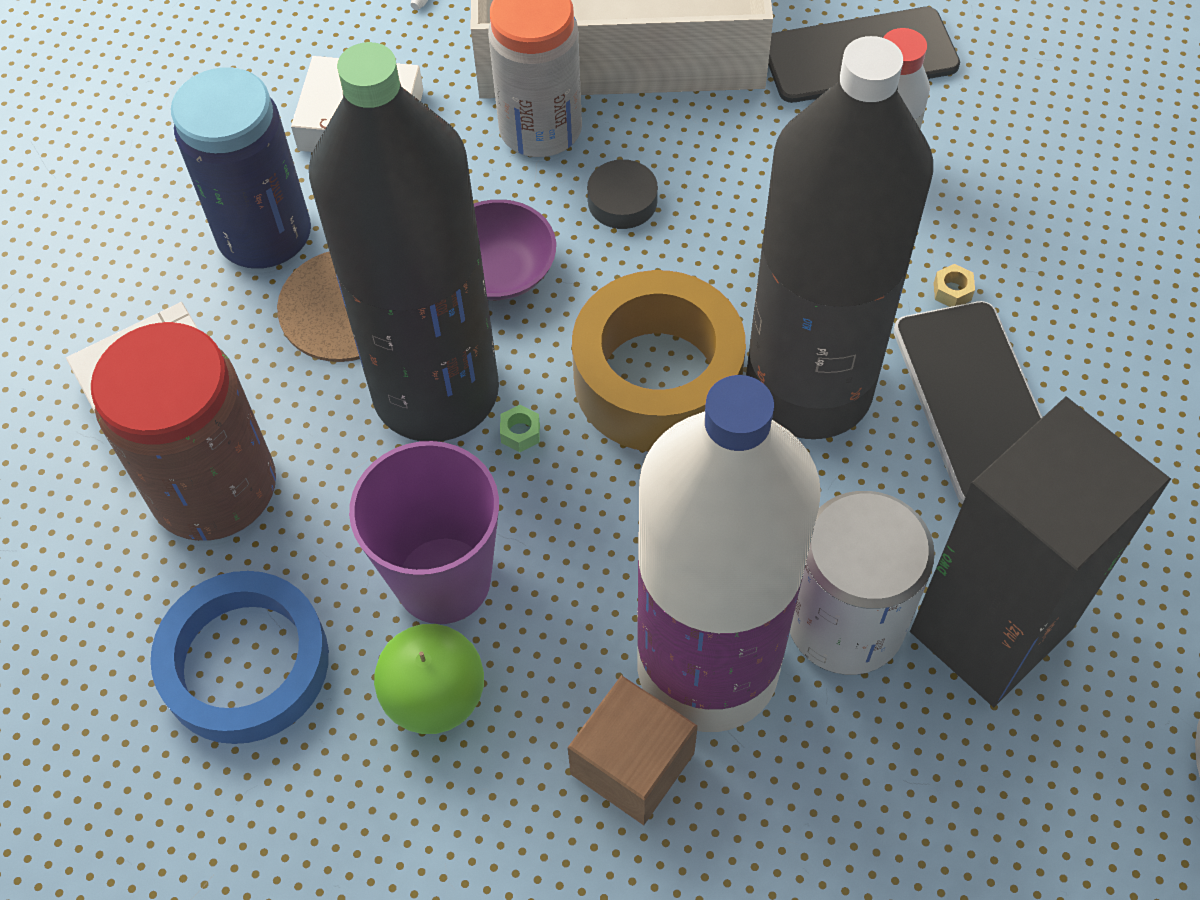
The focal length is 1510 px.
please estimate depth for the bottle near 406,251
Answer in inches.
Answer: 33
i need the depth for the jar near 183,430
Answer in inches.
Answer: 34
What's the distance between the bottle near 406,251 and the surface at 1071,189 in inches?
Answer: 21
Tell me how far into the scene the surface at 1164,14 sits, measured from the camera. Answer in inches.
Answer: 47
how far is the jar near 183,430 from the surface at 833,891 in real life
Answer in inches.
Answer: 18
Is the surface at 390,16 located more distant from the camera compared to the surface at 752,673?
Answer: Yes
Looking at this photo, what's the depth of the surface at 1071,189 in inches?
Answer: 44
